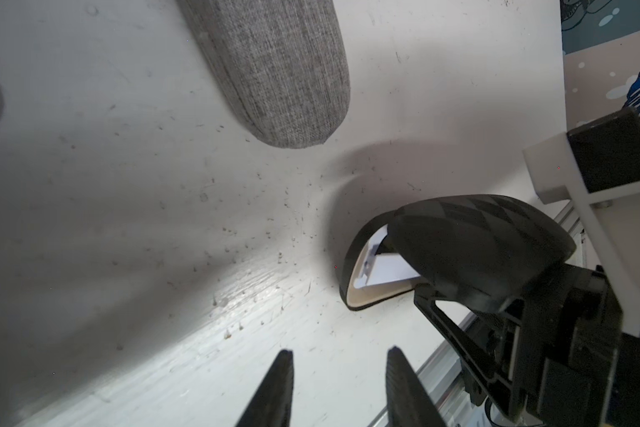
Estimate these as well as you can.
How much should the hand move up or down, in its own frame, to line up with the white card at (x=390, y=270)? 3.8 cm down
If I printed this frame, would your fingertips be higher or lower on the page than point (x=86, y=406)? higher
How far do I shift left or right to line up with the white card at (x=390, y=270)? 3.6 cm to the right
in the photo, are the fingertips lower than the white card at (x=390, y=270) yes
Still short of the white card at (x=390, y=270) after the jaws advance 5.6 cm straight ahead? yes
